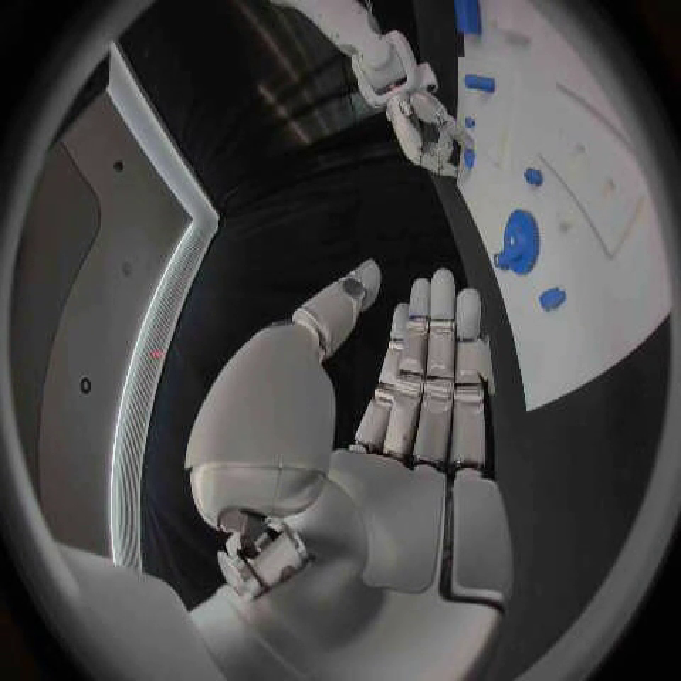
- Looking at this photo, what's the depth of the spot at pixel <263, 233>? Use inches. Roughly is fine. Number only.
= 46
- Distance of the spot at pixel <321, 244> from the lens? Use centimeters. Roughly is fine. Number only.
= 96
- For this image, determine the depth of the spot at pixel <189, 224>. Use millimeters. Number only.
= 1190
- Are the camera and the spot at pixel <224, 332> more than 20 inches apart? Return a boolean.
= True
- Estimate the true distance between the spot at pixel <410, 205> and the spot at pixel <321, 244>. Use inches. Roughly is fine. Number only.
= 20
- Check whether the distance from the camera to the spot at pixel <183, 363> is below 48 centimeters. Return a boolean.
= False
